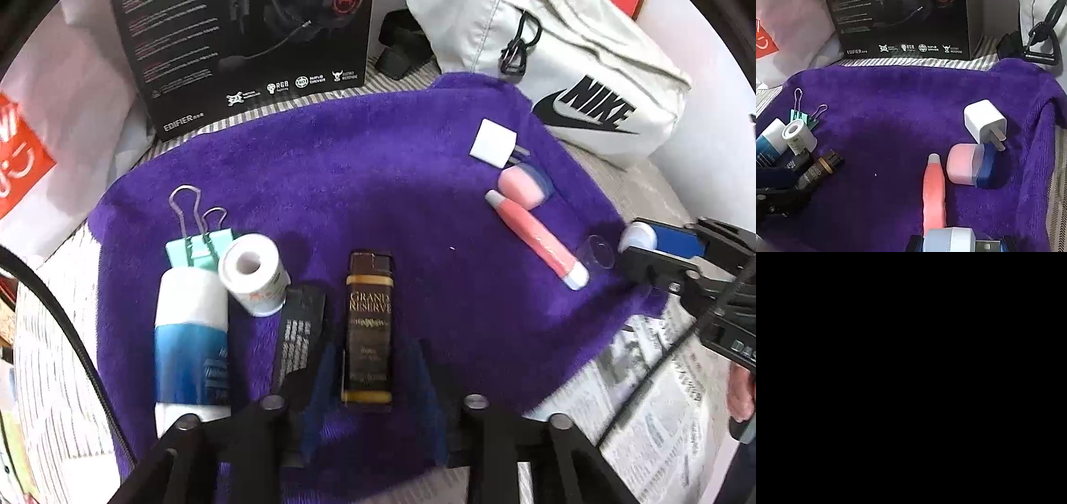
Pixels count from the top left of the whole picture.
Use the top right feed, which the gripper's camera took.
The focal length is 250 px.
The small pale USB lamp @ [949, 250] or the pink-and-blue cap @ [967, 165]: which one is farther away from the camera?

The pink-and-blue cap

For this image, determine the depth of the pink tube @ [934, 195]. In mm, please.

174 mm

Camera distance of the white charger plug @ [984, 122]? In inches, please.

7.7 in

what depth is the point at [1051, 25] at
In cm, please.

16.9 cm

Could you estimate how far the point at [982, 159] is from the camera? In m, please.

0.177 m

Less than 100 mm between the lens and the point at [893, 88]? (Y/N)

N

